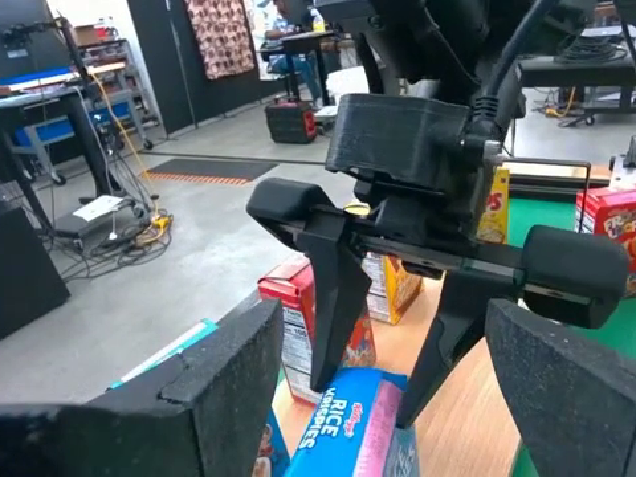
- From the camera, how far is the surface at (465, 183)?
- 0.6 feet
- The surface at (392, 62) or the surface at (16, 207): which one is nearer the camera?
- the surface at (392, 62)
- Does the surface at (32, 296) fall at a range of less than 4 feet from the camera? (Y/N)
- N
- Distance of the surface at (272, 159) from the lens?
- 13.5 feet
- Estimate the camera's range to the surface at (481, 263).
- 0.6 feet
